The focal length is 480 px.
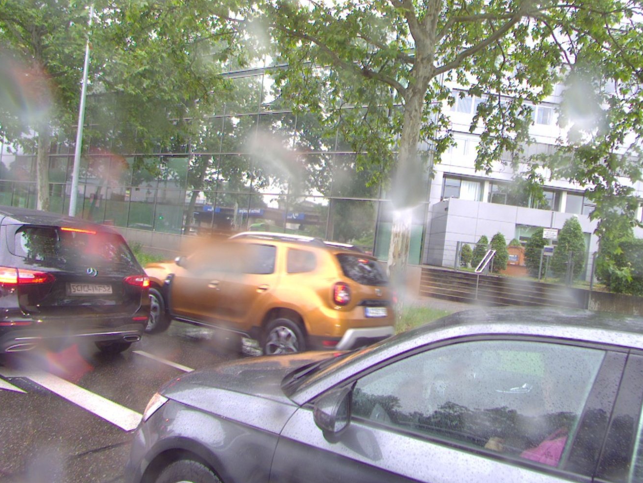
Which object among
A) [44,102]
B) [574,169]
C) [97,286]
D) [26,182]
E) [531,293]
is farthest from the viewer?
[26,182]

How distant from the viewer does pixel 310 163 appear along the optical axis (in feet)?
94.4

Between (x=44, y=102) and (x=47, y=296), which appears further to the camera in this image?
(x=44, y=102)

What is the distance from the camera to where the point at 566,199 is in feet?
142

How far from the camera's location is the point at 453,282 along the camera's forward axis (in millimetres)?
19006

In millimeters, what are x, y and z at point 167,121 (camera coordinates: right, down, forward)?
(-5650, -4253, 18718)

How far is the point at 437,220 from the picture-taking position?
132 feet

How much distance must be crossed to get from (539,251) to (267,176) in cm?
2063

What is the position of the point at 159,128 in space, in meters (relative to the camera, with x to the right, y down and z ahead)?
(-6.15, -4.15, 19.44)

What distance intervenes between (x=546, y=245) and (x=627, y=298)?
788 cm

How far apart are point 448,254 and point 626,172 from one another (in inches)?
1148

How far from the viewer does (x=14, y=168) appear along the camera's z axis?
40.9 m

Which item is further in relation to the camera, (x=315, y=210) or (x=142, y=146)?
(x=315, y=210)

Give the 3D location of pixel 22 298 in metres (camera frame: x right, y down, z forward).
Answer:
(-2.73, 0.51, 4.70)

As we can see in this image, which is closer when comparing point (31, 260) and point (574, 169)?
point (31, 260)

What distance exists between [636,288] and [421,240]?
773 cm

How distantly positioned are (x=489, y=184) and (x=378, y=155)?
34296 millimetres

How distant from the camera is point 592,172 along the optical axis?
8488mm

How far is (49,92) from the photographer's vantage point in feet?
57.4

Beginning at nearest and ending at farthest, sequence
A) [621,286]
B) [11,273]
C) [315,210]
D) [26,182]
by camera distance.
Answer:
1. [11,273]
2. [621,286]
3. [315,210]
4. [26,182]

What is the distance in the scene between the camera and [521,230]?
37483 millimetres

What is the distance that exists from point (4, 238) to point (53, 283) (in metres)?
0.56

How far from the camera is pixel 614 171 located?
27.2ft
